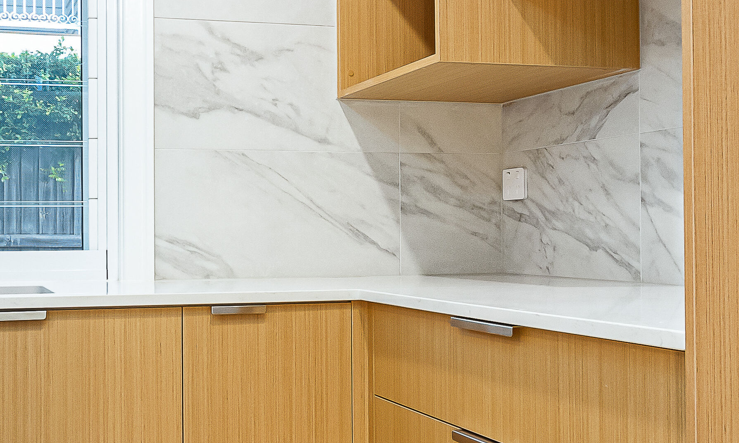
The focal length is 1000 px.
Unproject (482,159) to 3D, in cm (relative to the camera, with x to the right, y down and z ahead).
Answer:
(31, -17, 277)

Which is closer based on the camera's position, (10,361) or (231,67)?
(10,361)

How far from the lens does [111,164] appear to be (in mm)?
2525

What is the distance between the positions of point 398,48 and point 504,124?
372mm

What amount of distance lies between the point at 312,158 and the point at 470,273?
1.76ft

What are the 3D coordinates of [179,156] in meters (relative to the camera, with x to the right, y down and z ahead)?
(-0.48, -0.16, 2.52)

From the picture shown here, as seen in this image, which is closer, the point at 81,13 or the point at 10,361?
the point at 10,361

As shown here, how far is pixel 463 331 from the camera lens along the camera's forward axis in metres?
1.67

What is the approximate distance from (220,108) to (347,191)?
15.7 inches

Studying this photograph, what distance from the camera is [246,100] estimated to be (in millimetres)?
2575

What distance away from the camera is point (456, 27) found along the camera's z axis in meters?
2.08

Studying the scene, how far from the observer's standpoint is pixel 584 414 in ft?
4.39

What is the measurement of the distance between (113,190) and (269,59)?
524 mm

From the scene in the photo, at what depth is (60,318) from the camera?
191cm

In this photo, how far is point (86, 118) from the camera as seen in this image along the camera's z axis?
253 cm

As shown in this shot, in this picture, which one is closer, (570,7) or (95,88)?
(570,7)

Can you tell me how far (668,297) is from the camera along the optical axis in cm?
176

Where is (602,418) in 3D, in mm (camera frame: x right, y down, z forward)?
(302, 257, 1302)

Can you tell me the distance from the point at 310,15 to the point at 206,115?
386 mm

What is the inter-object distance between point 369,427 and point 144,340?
51 cm

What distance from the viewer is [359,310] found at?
2.10 m
